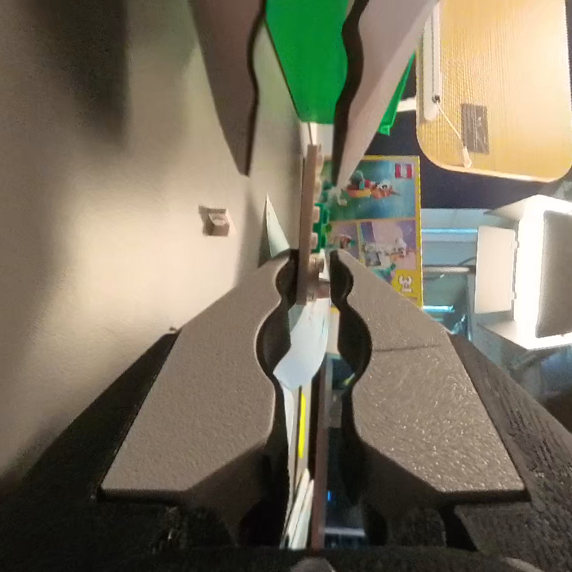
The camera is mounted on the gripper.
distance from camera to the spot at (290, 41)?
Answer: 30.9 centimetres
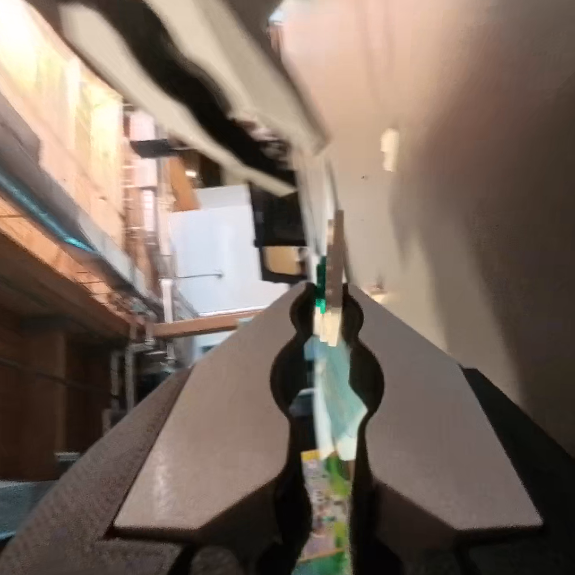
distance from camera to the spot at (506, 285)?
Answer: 9.0 centimetres
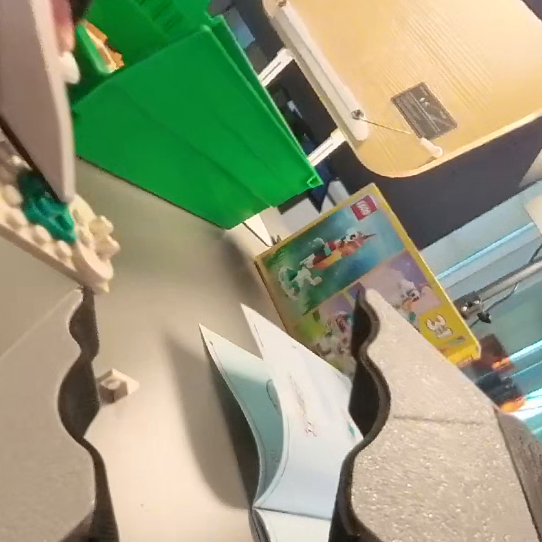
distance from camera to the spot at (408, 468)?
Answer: 7.8 centimetres
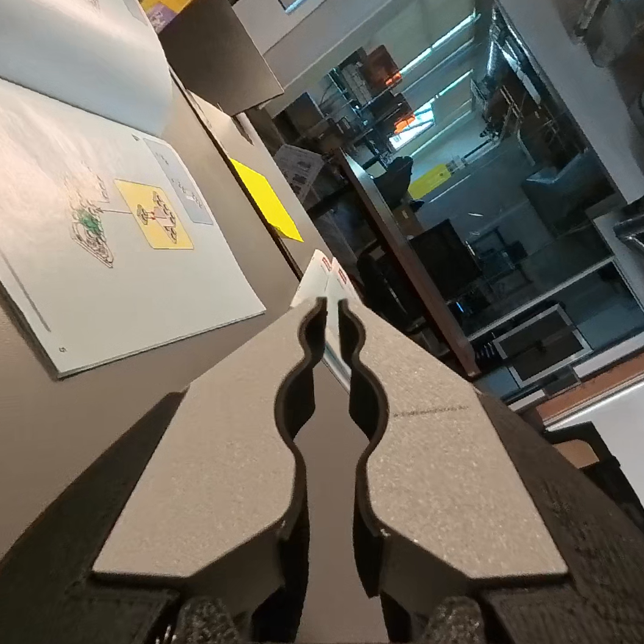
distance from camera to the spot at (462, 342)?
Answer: 247.7 centimetres
